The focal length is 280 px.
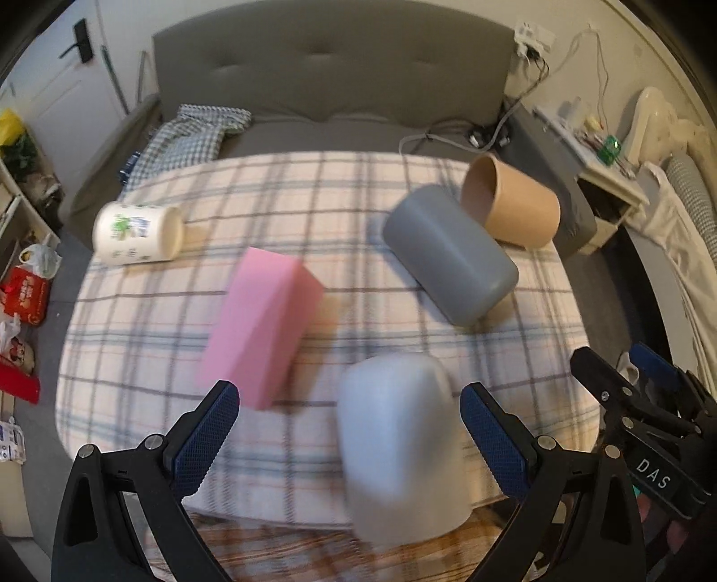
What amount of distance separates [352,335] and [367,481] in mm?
115

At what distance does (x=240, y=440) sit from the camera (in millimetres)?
174

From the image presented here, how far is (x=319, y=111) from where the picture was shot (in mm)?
704

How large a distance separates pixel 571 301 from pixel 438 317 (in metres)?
0.178

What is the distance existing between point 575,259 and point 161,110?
5.880 ft

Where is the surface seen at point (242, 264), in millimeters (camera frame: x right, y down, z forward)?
(-69, -28, 169)

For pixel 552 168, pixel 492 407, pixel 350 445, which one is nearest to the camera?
pixel 492 407

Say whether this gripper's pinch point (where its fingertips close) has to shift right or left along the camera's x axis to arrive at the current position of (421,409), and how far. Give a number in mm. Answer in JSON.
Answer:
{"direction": "right", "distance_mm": 37}

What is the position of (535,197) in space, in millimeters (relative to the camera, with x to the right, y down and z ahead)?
(179, -105, 203)

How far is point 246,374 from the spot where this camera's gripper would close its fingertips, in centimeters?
6.1

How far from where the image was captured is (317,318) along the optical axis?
0.219 m

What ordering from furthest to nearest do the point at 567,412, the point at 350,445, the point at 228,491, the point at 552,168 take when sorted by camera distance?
the point at 552,168 → the point at 567,412 → the point at 228,491 → the point at 350,445

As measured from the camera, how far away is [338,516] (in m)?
0.153

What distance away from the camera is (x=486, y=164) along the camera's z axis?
22.5 cm

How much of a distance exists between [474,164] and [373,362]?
0.789ft

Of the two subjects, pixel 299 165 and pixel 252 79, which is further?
pixel 252 79

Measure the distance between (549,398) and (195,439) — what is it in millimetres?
265

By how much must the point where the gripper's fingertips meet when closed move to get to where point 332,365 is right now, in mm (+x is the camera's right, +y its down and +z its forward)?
(-11, 8, 72)

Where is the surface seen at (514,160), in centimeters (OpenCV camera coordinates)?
(50.3, -44.4, 63.8)

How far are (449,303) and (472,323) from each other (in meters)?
0.026

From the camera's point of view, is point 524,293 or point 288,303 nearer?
point 288,303

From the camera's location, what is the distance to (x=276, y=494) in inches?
6.21

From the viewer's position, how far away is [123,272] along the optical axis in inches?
9.09

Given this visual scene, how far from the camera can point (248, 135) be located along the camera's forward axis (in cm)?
67.1

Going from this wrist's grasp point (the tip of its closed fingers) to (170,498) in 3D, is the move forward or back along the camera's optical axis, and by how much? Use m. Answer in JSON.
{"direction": "back", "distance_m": 0.088}

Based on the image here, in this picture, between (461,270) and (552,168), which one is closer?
(461,270)

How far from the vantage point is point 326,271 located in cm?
23.9
